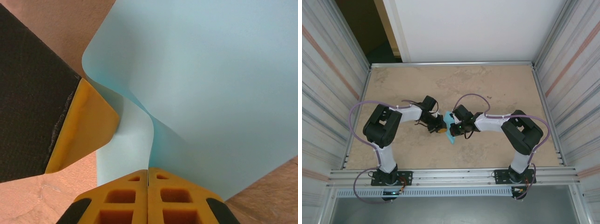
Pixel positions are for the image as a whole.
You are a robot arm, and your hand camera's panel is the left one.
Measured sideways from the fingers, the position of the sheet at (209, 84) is 26 mm to the right.
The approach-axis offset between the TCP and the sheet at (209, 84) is 6 mm.
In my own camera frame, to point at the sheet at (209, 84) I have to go up.
